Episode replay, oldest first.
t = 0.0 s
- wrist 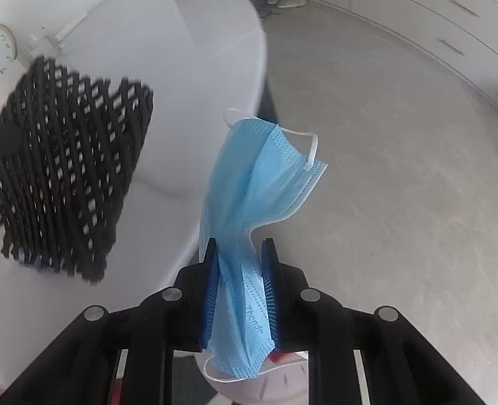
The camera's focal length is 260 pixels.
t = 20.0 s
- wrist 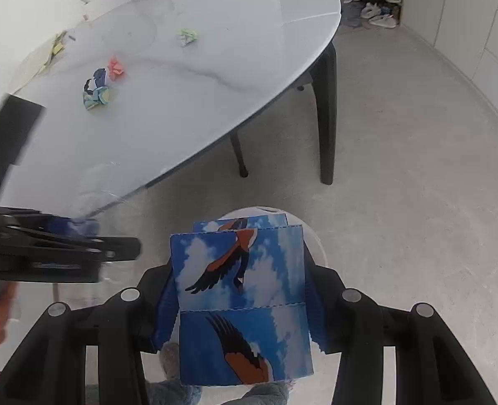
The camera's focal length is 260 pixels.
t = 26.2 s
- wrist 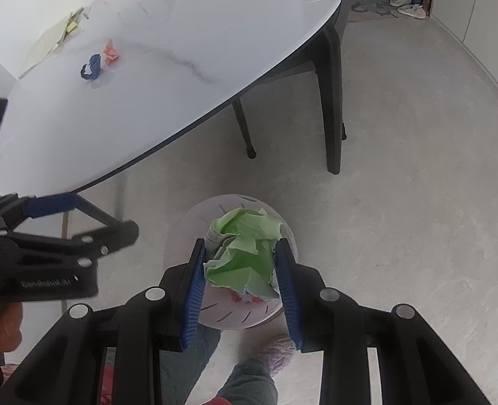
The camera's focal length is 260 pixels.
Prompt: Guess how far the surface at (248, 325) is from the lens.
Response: 40.5 centimetres

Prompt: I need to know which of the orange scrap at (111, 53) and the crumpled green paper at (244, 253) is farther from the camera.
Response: The orange scrap

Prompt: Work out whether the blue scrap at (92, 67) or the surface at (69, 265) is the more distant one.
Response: The blue scrap at (92, 67)

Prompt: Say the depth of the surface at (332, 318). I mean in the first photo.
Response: 6.3 centimetres

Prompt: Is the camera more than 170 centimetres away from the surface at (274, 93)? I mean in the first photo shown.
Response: No

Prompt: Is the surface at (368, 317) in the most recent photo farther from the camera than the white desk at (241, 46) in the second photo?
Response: No

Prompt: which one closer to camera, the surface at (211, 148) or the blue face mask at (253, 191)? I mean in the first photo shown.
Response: The blue face mask at (253, 191)

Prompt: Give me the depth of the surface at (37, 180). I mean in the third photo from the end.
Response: 8.9 centimetres

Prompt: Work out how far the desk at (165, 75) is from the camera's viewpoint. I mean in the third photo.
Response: 33.5 centimetres

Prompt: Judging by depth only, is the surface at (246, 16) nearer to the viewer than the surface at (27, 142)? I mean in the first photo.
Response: No

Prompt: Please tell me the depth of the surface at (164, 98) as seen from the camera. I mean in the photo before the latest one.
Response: 33.6 centimetres

